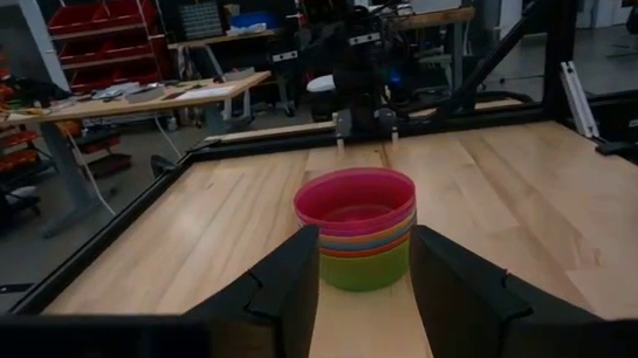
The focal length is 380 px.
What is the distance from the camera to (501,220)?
16.90 inches

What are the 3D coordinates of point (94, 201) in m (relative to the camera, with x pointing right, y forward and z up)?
(-1.588, 2.743, -0.162)

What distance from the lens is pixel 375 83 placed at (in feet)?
2.299

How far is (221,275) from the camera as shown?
41.5cm

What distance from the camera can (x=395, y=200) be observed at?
39.2 centimetres

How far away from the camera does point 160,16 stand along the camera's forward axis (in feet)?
12.794

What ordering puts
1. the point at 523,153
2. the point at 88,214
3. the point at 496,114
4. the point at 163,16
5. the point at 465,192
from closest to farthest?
the point at 465,192 → the point at 523,153 → the point at 496,114 → the point at 88,214 → the point at 163,16

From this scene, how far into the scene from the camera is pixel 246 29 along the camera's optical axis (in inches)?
142.77

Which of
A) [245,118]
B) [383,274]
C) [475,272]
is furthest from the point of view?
[245,118]

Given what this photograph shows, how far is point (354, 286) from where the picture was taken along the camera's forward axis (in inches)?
13.87

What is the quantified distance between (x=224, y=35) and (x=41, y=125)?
1795 mm

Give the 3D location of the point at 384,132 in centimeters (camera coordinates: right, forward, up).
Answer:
(12.9, 73.9, 9.1)

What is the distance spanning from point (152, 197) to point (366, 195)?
1.307 ft

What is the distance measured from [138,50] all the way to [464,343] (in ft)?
14.253

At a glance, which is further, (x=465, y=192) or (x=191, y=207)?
(x=191, y=207)

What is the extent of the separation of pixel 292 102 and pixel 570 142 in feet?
10.633

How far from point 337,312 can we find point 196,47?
3.399 meters

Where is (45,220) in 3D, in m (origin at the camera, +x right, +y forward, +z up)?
(-1.904, 2.707, -0.289)

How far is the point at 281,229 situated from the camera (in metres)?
0.487

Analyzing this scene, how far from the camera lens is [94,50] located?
3.924 meters

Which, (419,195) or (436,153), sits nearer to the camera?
(419,195)

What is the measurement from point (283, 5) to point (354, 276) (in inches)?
152.79

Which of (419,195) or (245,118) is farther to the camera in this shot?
(245,118)
